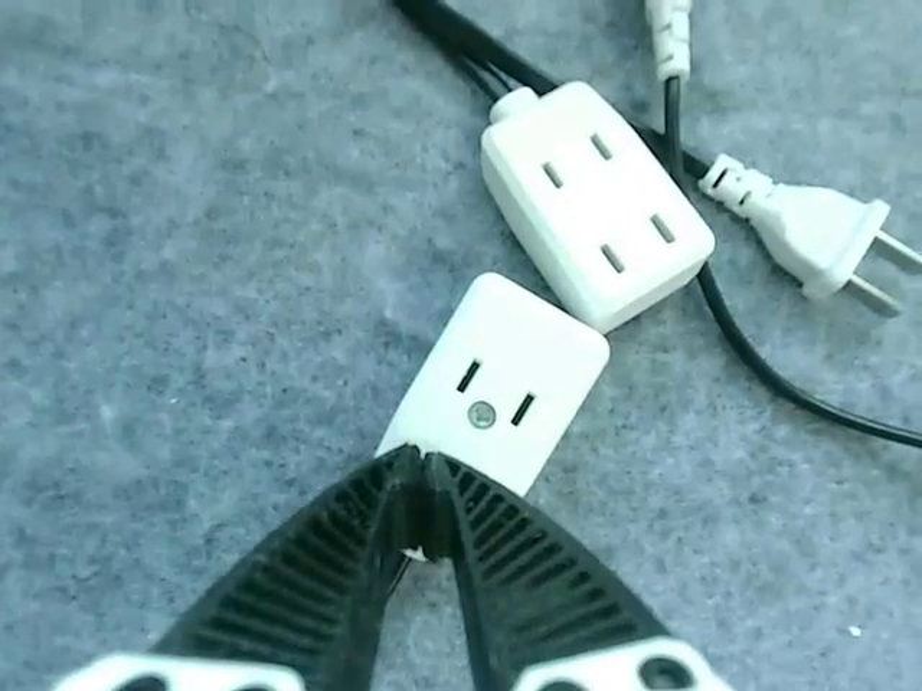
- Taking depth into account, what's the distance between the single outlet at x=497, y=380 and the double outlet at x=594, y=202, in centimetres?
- Estimated: 4.1 cm.
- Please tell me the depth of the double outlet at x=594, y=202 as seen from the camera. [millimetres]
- Somewhere near 128 mm.
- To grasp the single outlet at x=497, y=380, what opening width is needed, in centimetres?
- About 2.8 cm.
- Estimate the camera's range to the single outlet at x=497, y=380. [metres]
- 0.115 m.
